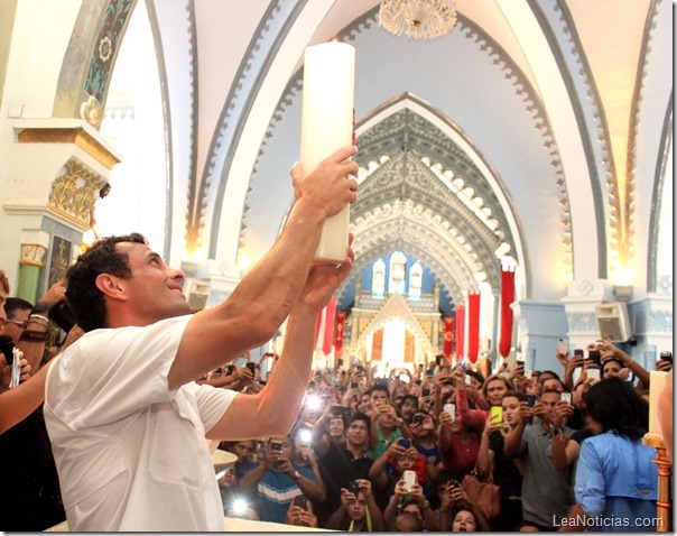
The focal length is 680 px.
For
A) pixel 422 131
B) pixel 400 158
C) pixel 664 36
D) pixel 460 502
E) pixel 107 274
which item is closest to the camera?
pixel 107 274

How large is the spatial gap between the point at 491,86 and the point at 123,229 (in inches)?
244

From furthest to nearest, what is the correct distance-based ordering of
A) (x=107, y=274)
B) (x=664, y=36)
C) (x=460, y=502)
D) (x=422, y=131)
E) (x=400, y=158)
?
(x=400, y=158) → (x=422, y=131) → (x=664, y=36) → (x=460, y=502) → (x=107, y=274)

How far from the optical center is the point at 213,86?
8.43 m

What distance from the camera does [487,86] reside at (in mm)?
11117

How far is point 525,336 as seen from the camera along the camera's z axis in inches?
423

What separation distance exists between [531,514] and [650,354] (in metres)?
5.44

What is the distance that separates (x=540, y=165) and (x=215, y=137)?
526 centimetres

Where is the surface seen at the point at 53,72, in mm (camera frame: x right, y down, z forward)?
(-1721, -1180, 4105)

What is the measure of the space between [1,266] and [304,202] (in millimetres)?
3478

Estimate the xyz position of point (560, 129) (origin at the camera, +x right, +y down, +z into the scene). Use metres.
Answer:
(2.85, -1.77, 8.70)

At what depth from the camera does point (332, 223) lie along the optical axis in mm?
1201

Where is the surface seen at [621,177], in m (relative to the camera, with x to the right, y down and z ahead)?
(3.55, -1.13, 8.53)

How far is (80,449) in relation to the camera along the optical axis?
121 cm

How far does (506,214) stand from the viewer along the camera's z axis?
11.4 metres

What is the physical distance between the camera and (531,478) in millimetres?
3559

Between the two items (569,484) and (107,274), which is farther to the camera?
(569,484)

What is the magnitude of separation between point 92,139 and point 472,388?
3021mm

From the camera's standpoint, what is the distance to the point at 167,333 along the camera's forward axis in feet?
3.83

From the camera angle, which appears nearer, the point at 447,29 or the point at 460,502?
the point at 460,502

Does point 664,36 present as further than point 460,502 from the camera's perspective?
Yes

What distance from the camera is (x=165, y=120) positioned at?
27.2ft

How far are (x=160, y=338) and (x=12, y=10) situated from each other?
357 centimetres
